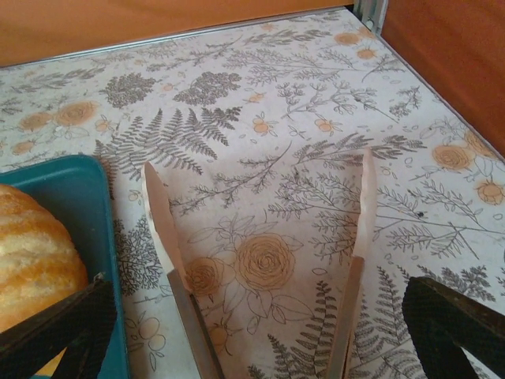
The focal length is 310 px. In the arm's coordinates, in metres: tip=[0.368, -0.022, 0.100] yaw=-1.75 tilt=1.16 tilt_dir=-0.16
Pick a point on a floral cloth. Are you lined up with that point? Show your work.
Floral cloth: pixel (253, 118)
Going straight down, the gripper lands at: (267, 358)
Gap right in the picture ≈ -0.006 m
Gap up in the picture ≈ 0.200 m
Picture right, in the arm's axes = (cos(yaw), sin(yaw)) = (cos(-1.75), sin(-1.75)) = (-0.178, -0.984)
Picture up, in the arm's axes = (-sin(yaw), cos(yaw)) = (0.984, -0.178)
Move = gap right × picture right + gap up × picture up = -0.006 × (-0.178, -0.984) + 0.200 × (0.984, -0.178) = (0.198, -0.030) m
Goal = tip + move = (0.368, -0.022) + (0.198, -0.030) = (0.566, -0.052) m
Distance to move = √(0.198² + (-0.030)²) = 0.200 m
Lined up (within 0.02 m)? 0.200 ≥ 0.02, so no
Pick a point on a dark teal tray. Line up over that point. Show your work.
Dark teal tray: pixel (67, 185)
Going straight down, the gripper lands at: (267, 358)
Gap right in the picture ≈ -0.157 m
Gap up in the picture ≈ 0.126 m
Picture right, in the arm's axes = (cos(yaw), sin(yaw)) = (cos(-1.75), sin(-1.75)) = (-0.178, -0.984)
Picture up, in the arm's axes = (-sin(yaw), cos(yaw)) = (0.984, -0.178)
Move = gap right × picture right + gap up × picture up = -0.157 × (-0.178, -0.984) + 0.126 × (0.984, -0.178) = (0.152, 0.132) m
Goal = tip + move = (0.368, -0.022) + (0.152, 0.132) = (0.520, 0.110) m
Distance to move = √(0.152² + 0.132²) = 0.201 m
Lined up to begin with (within 0.02 m)? 0.201 ≥ 0.02, so no
